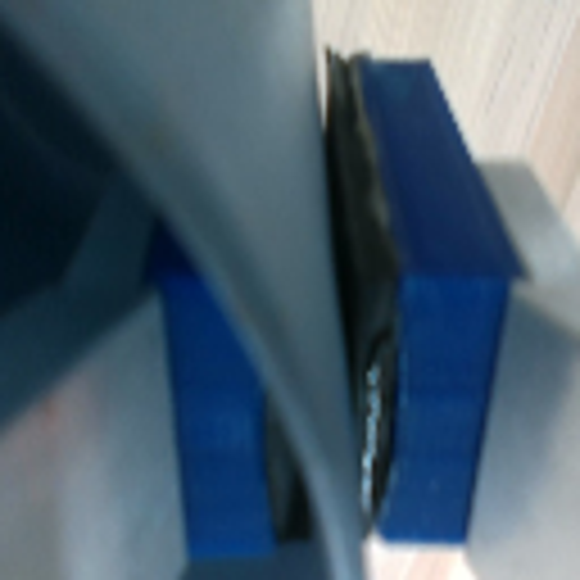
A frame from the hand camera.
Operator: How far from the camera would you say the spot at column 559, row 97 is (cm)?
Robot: about 28.1cm
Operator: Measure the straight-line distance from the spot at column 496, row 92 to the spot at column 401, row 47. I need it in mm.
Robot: about 52mm
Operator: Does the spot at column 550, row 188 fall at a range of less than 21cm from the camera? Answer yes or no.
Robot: no
